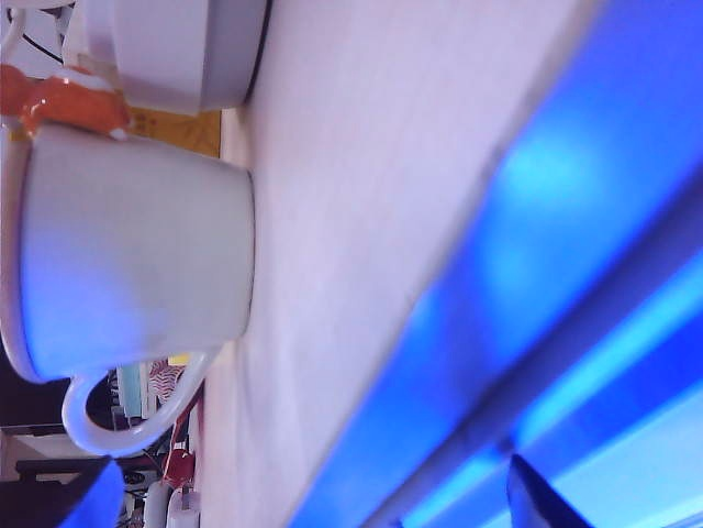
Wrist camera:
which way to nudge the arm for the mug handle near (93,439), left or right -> Left.
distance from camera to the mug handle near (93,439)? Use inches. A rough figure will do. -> 8 inches.
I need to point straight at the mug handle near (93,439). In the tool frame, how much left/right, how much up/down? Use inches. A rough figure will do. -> Left 4 inches and down 4 inches.
